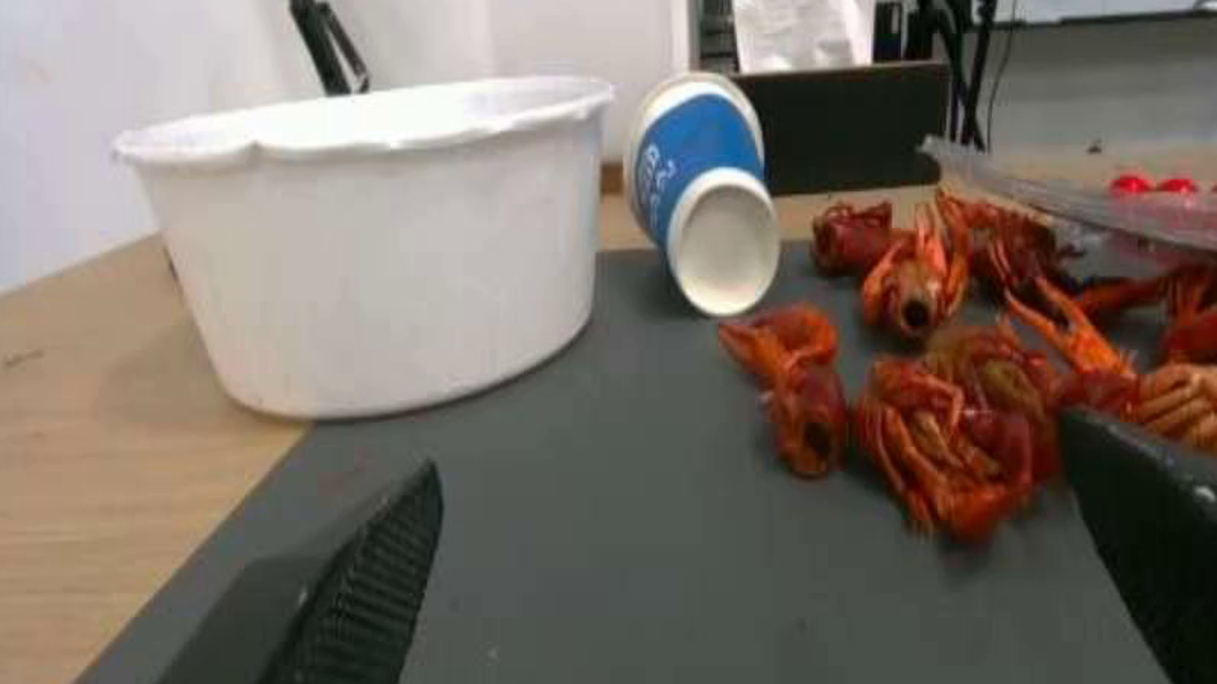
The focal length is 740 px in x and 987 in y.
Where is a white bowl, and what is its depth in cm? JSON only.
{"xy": [386, 251], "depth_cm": 28.9}
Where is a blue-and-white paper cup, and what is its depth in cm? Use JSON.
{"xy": [699, 201], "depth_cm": 38.0}
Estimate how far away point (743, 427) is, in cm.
29.3
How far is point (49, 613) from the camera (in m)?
0.23
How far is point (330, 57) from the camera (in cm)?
59.9
